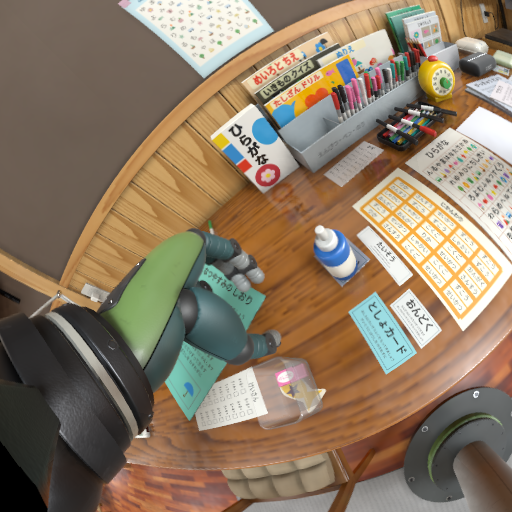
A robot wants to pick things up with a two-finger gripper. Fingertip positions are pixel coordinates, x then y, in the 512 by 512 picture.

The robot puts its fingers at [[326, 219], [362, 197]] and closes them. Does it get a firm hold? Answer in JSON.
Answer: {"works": false, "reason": "misses"}

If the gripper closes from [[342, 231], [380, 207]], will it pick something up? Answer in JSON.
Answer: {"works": false, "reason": "misses"}

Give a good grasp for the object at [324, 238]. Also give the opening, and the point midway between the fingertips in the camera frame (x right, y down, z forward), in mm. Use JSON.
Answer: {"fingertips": [[308, 258], [351, 233]], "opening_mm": 61, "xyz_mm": [89, -12, 250]}

